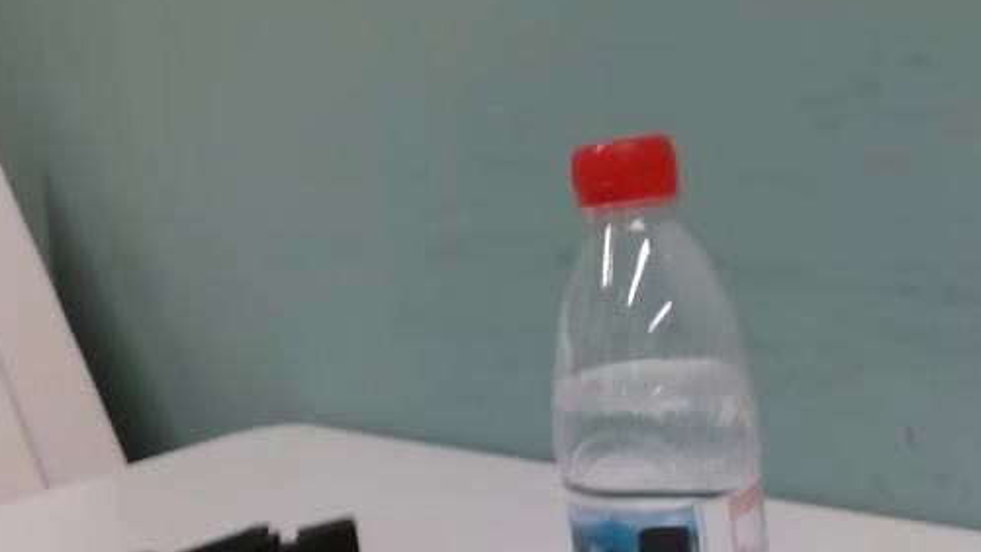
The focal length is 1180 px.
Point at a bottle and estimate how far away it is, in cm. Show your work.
Position in the image: (654, 408)
Opposite edges: (555, 431), (755, 409)
Size in the image = √((755 − 555)² + (431 − 409)²) = 201 px
Physical size ≈ 6.2 cm
Depth = focal length × physical size ÷ size in the image = 1180 × 6.2 ÷ 201 = 36.4 cm
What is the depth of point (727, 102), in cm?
66.5
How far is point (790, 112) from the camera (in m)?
0.64
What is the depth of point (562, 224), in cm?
77.2
